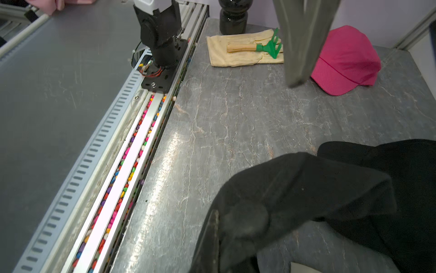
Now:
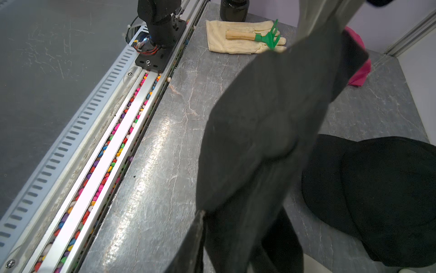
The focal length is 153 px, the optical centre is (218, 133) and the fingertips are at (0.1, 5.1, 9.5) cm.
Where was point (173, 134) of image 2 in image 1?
[182, 154]
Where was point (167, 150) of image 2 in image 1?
[177, 171]
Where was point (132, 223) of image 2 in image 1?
[146, 249]
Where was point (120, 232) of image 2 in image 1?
[135, 260]
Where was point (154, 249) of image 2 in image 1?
out of view
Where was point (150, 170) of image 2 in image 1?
[161, 193]
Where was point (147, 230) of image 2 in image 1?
[162, 256]
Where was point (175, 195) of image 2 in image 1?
[188, 218]
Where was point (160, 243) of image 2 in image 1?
[175, 270]
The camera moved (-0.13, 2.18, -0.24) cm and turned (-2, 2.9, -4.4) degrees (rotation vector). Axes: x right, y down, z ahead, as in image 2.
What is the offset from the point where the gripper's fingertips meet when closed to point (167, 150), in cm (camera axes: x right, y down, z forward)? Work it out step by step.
Same point in image 1: (177, 171)
Lens distortion: small, but non-square pixels can throw off triangulation
Estimated depth ≈ 31.3 cm
Right of the camera ≈ -10.5 cm
Down from the camera ≈ 3.3 cm
From the fingertips = (right, down, depth) − fingertips = (-10.5, 3.3, 31.3) − (0.1, 5.1, 9.5) = (-10.6, -1.8, 21.8) cm
Between the fingers? no
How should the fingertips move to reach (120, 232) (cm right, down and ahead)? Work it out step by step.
Same point in image 1: (135, 260)
Lens distortion: small, but non-square pixels can throw off triangulation
Estimated depth ≈ 25.0 cm
Right of the camera ≈ -16.2 cm
Down from the camera ≈ 15.2 cm
From the fingertips = (right, down, depth) − fingertips = (-16.2, 15.2, 25.0) − (0.1, 5.1, 9.5) = (-16.3, 10.1, 15.5) cm
Between the fingers? no
